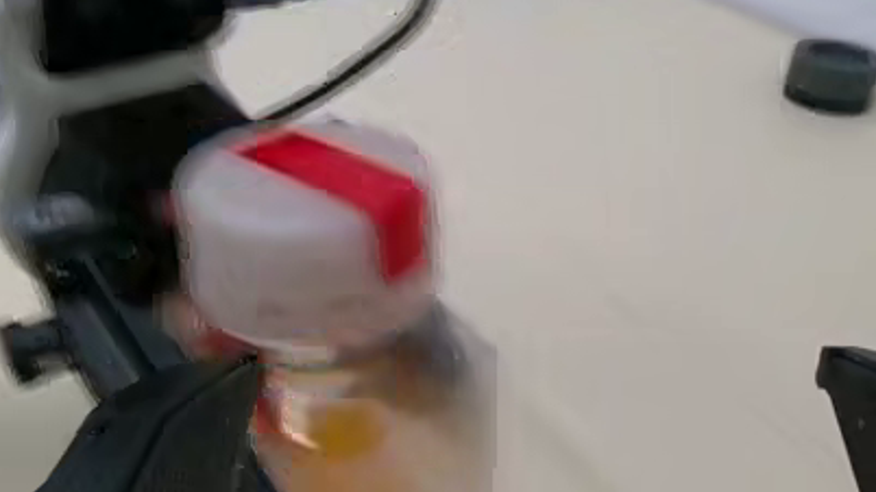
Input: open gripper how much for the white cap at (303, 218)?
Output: The white cap at (303, 218): about 3.8 cm.
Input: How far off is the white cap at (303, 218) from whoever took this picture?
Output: It's roughly 12.4 cm from the lens.
